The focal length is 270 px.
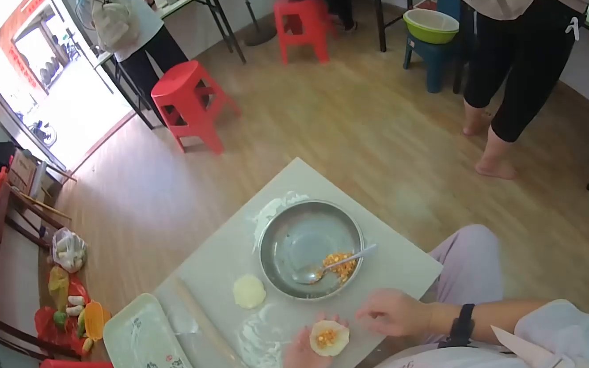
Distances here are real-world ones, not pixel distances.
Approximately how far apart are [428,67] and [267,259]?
1.248 meters

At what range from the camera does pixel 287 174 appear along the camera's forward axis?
669mm

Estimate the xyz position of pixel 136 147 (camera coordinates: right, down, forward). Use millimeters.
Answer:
(-1176, -225, 1740)

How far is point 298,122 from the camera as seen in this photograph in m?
1.415

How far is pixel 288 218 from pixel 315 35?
136.6cm

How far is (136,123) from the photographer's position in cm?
195.8

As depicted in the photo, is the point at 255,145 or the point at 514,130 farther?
the point at 255,145

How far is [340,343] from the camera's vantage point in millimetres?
416

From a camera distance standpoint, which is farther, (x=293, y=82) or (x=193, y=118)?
(x=293, y=82)

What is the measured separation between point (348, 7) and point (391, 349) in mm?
1993

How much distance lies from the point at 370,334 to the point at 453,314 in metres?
0.157

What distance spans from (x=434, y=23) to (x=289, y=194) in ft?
4.163

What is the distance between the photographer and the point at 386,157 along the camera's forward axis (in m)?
1.164

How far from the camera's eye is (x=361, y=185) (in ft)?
3.743

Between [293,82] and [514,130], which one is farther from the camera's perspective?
[293,82]

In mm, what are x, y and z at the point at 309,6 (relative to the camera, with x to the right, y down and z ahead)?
(67, -1064, 1385)

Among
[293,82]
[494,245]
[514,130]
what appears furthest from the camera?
[293,82]

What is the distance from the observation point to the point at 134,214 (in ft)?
4.456

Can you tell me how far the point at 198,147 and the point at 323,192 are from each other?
1.109 meters

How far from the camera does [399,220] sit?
1034mm

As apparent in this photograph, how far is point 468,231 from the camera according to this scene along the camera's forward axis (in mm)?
514

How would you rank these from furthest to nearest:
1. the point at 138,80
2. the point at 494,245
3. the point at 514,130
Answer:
the point at 138,80 > the point at 514,130 > the point at 494,245

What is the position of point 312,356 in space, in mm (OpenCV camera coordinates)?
(21, 309, 412)
